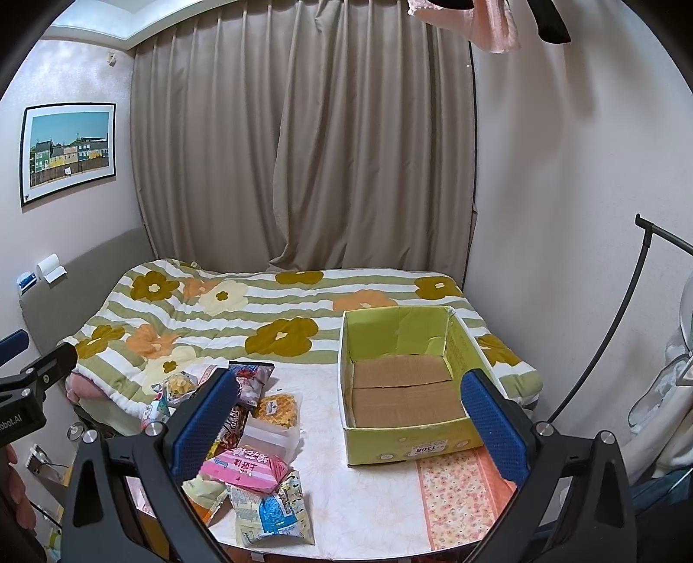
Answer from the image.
<question>How far from the camera would you say pixel 278,234 is? I need it in inches. Just the number.</question>
<answer>62.8</answer>
<question>How far into the scene is pixel 435,335, counting from the camera? I need it in inches. Just the number.</question>
<answer>24.1</answer>
<question>Which is closer to where the photo was taken from, pixel 389,329 or pixel 426,277?</question>
<answer>pixel 389,329</answer>
